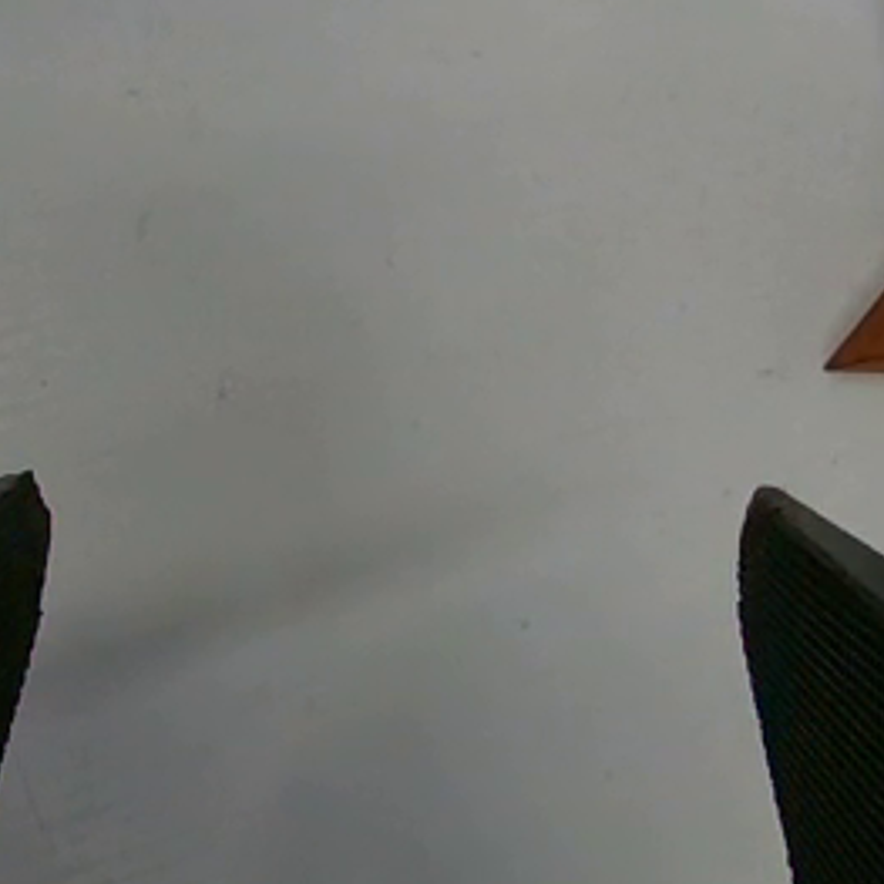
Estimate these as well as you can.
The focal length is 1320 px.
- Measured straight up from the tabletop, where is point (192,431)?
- About 0.000 m
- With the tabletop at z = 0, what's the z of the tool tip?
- About 0.140 m
